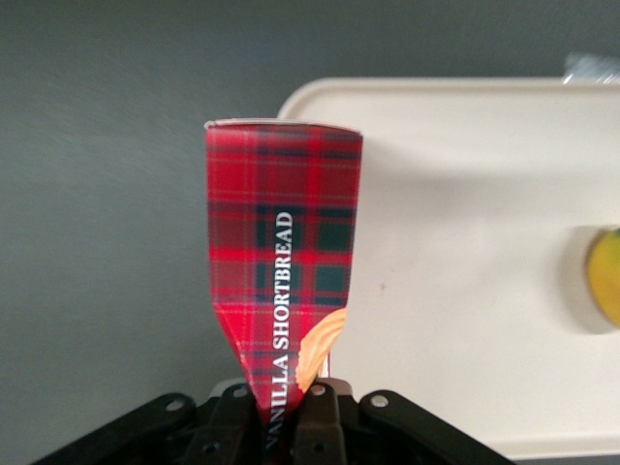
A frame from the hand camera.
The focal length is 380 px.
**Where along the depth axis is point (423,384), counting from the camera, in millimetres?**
272 mm.

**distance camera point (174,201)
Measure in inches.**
9.3 in.

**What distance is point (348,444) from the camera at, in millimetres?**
106 mm.

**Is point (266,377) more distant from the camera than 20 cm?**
Nope.

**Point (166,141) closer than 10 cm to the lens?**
Nope.

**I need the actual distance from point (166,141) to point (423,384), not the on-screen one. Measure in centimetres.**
24.1 cm.

